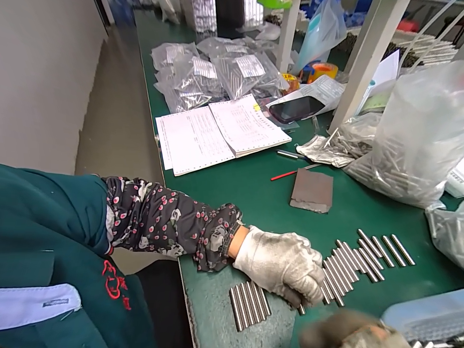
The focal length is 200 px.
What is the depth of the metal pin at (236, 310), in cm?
26.0
